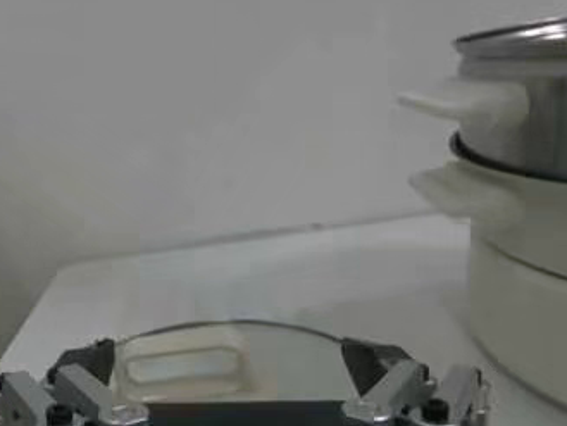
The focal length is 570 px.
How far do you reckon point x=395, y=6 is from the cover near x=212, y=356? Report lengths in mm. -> 473 millimetres
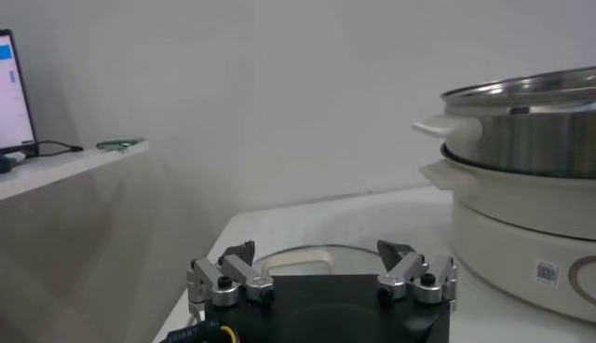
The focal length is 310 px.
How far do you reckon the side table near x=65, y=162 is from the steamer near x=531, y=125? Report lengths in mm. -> 570 millimetres
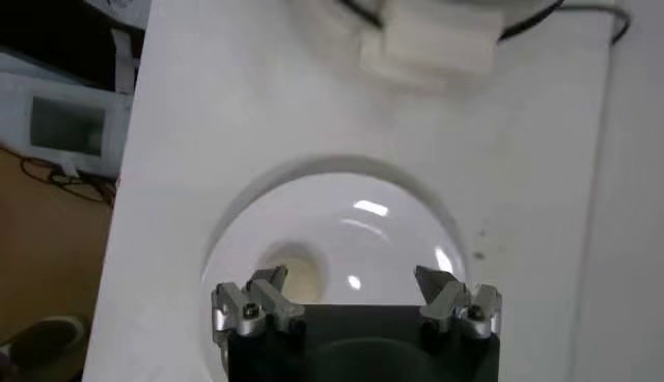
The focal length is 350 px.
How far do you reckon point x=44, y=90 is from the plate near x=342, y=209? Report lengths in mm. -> 903 millimetres
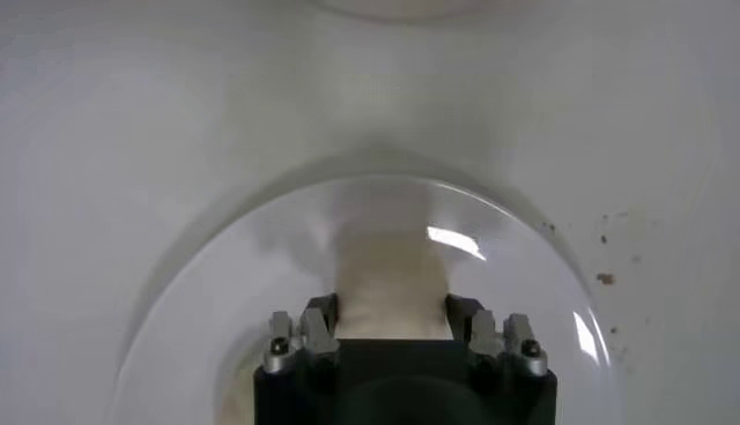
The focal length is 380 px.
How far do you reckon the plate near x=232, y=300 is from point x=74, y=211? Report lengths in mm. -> 113 millimetres
